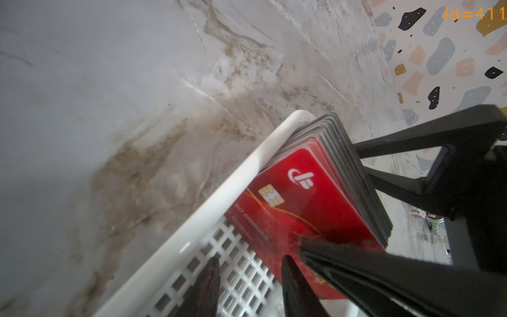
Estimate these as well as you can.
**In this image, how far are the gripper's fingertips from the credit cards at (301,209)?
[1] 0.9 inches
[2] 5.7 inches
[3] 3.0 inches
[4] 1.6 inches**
[4] 1.6 inches

